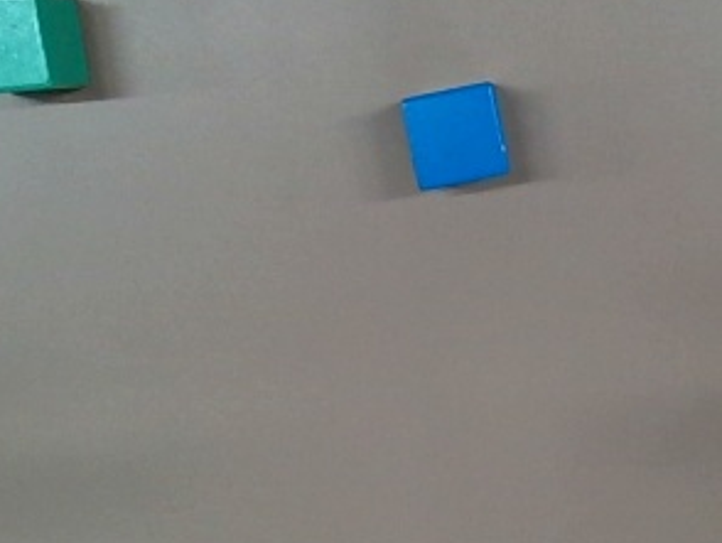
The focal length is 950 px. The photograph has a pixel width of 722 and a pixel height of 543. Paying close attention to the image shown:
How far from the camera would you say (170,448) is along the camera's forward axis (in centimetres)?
62.5

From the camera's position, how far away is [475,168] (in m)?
0.496

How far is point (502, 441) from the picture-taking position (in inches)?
23.41

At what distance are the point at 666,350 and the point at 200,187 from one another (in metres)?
0.300

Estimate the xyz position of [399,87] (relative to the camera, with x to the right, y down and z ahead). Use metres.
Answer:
(0.023, -0.106, 0.561)

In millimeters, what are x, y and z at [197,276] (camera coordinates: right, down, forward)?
(-97, 4, 600)

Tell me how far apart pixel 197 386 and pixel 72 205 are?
0.435 ft

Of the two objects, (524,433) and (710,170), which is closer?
(710,170)

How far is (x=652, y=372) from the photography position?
1.879 ft

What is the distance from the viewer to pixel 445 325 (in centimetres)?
58.5

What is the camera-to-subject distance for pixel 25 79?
1.764 feet

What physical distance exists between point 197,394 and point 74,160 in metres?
0.158

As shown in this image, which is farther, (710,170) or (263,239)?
(263,239)

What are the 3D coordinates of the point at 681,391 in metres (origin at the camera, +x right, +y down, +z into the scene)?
(0.200, 0.075, 0.573)

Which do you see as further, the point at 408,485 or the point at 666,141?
the point at 408,485

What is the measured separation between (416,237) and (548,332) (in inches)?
3.95

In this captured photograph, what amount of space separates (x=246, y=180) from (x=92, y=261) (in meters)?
0.109

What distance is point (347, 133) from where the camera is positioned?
0.570 meters

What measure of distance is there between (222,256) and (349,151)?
0.334ft

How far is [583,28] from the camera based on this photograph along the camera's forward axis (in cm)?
53.9

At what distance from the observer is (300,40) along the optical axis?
0.563 m
